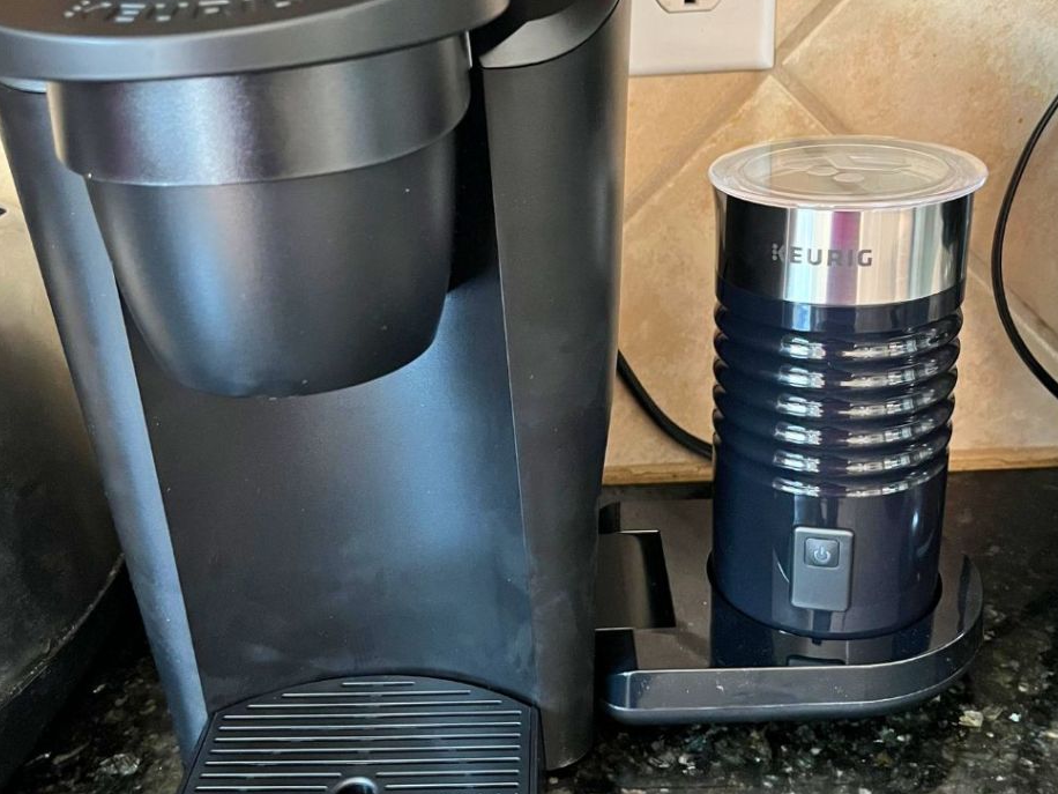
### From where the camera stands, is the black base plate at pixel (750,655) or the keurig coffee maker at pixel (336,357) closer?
The keurig coffee maker

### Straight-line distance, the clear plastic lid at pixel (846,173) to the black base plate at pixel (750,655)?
18.1 centimetres

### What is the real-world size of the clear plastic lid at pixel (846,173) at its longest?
10.0 centimetres

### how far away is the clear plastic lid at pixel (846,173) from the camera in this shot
66.8 centimetres

